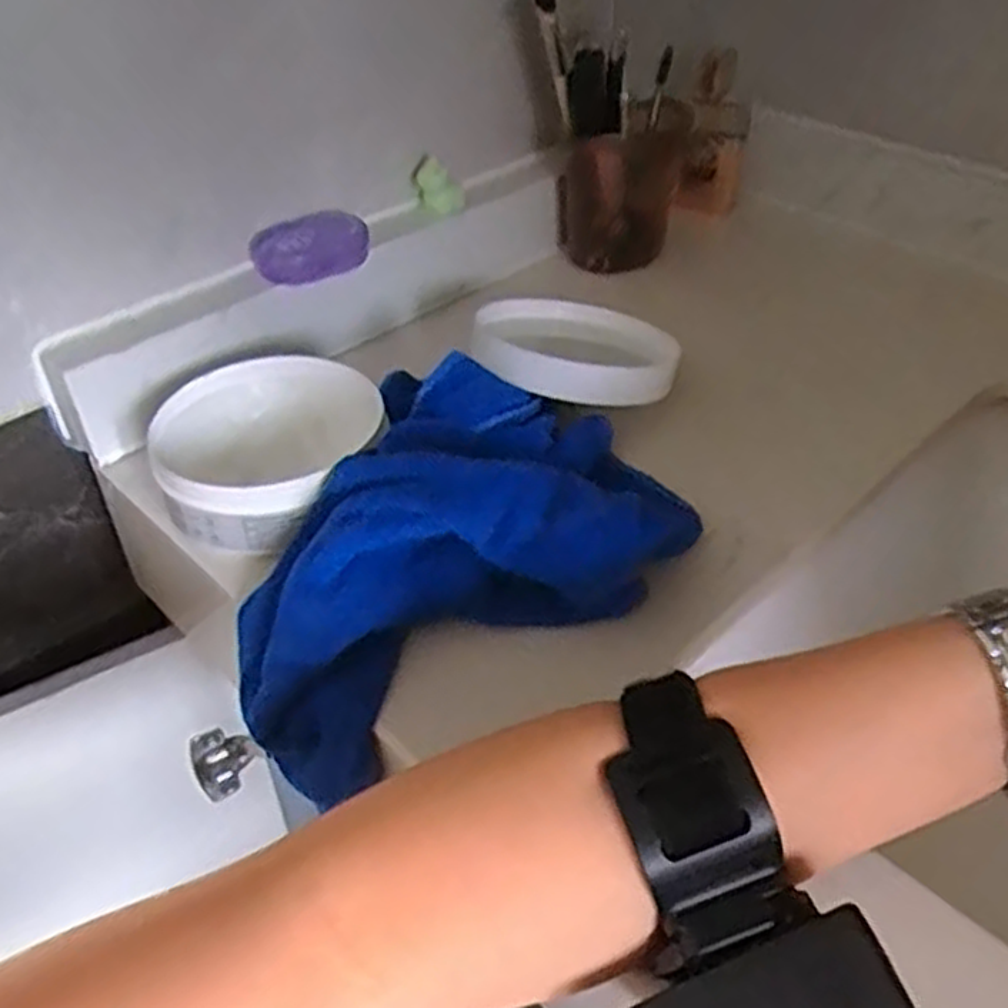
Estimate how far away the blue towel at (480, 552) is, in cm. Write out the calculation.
Edges: (262, 750), (604, 416)
Actual size ≈ 19.7 cm
Size in pixels = √((604 - 262)² + (750 - 416)²) = 478 px
Focal length ≈ 940 px
Distance = focal length × actual size / size in pixels = 940 × 19.7 / 478 = 38.7 cm
